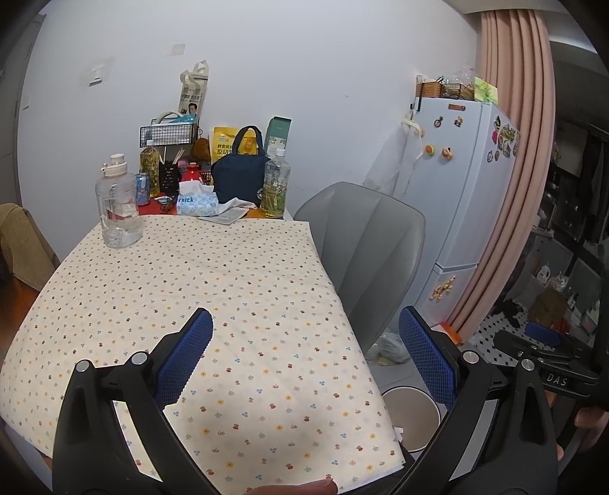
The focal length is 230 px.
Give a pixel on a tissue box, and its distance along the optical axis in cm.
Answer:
(196, 203), 66.7 cm

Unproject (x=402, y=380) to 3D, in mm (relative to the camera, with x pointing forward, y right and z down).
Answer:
(1041, 534, 742)

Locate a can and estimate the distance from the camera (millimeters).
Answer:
(142,189), 676 millimeters

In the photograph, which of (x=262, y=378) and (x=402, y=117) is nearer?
(x=262, y=378)

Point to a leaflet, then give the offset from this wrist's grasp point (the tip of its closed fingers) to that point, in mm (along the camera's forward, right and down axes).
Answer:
(228,212), offset (631, -256, -143)

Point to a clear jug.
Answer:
(118, 203)

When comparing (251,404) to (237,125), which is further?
(237,125)

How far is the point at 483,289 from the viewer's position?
1.124 meters

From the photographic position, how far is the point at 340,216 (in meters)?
0.812

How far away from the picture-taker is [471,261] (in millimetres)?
1109

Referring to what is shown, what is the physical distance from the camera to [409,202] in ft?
3.978

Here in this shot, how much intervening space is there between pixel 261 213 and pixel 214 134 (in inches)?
16.07

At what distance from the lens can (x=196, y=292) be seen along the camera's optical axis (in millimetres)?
405

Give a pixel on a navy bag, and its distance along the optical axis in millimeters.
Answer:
[235, 179], 774 millimeters

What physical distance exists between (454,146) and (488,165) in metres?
0.194

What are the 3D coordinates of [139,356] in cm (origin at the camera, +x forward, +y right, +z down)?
(6.3, -6.1, 4.1)

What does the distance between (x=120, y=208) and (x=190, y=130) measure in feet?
1.813

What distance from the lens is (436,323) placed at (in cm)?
130.9

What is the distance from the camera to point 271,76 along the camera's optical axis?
35.33 inches

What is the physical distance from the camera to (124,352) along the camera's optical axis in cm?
24.4

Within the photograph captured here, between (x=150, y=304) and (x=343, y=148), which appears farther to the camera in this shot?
(x=343, y=148)

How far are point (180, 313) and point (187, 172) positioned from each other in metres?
0.572

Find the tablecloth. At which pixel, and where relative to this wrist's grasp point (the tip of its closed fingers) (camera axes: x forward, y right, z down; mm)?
[212,288], offset (294, -177, 52)
